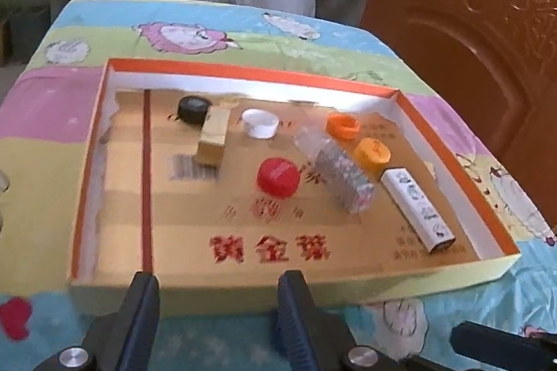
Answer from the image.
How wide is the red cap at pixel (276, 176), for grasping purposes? 30 mm.
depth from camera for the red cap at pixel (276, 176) 266 mm.
